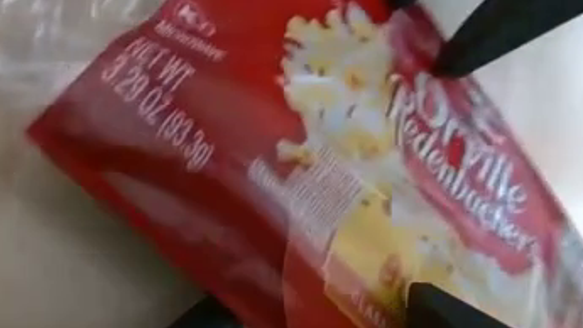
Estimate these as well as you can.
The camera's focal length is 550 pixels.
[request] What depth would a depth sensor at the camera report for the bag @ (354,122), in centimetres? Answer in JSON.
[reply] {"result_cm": 10.6}
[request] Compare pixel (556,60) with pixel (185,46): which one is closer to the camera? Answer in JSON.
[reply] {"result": "pixel (185,46)"}
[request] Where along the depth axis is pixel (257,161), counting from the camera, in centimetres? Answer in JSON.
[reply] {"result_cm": 8.8}
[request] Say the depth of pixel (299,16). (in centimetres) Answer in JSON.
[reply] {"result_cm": 10.4}
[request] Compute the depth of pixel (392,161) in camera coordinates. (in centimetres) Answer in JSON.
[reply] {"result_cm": 11.1}
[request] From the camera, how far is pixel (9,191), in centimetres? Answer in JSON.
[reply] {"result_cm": 8.4}
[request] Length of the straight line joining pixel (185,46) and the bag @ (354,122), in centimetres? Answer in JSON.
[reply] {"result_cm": 3.6}
